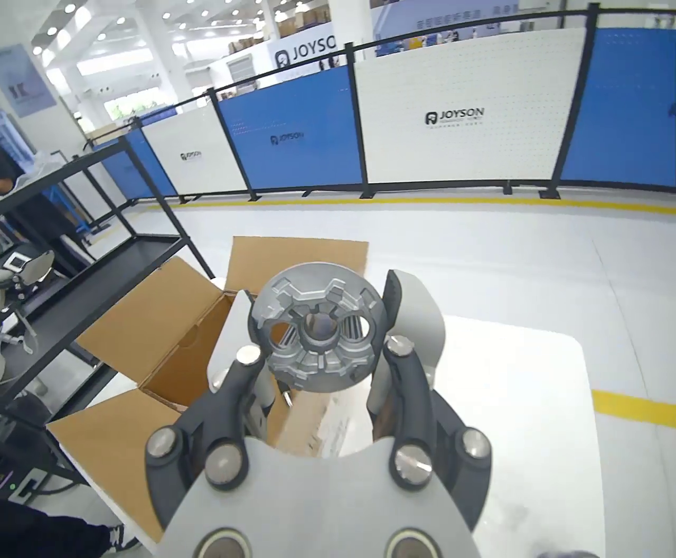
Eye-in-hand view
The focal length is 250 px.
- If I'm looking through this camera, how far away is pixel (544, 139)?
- I'd say 66.7 inches.
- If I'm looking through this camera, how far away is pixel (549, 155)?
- I'd say 68.3 inches.
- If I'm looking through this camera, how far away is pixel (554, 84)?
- I'd say 58.4 inches.
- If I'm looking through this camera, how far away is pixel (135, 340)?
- I'd say 16.7 inches.
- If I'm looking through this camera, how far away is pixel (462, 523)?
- I'd say 1.9 inches.
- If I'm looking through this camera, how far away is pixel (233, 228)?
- I'd say 97.1 inches.
